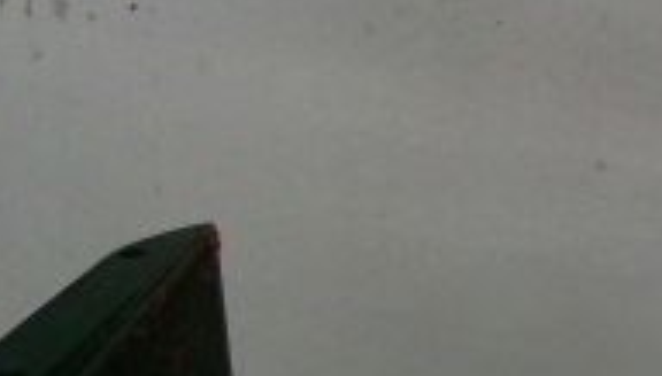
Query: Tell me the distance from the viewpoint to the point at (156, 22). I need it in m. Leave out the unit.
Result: 0.220
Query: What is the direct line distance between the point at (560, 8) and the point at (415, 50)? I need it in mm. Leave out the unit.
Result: 38
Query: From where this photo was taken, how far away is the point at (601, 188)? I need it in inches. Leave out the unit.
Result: 7.1
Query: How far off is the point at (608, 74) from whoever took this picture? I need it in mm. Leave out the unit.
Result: 175
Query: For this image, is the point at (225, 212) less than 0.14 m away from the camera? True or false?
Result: False.
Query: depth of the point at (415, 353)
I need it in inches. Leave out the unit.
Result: 8.1
